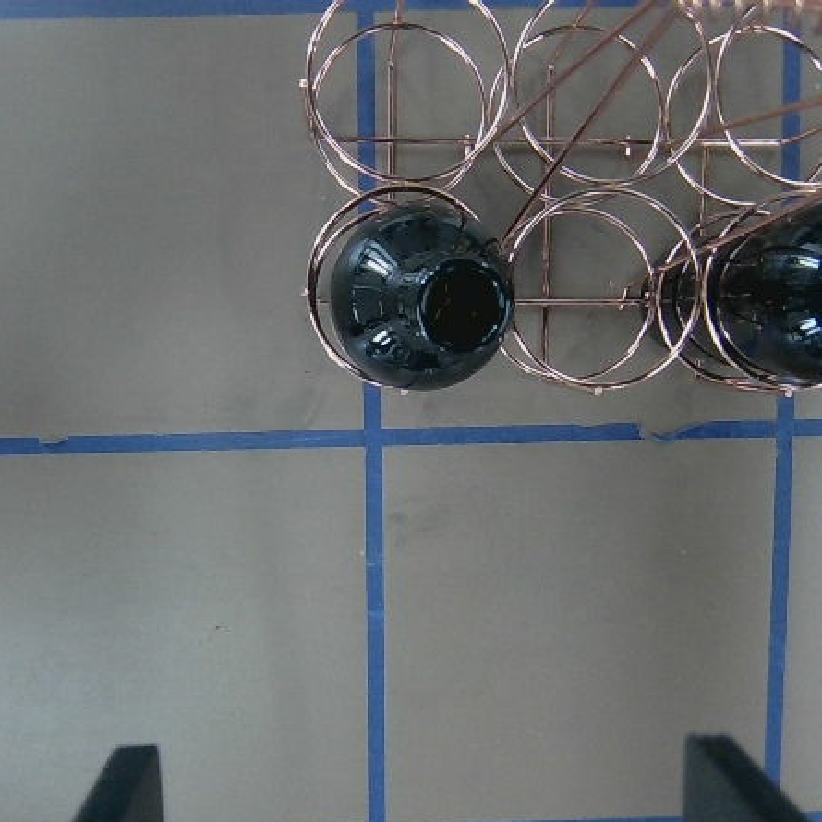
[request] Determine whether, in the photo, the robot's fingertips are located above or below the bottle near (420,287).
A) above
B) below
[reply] B)
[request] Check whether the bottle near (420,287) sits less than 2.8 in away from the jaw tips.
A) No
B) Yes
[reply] A)
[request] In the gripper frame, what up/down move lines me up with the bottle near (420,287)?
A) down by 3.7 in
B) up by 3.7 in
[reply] B)
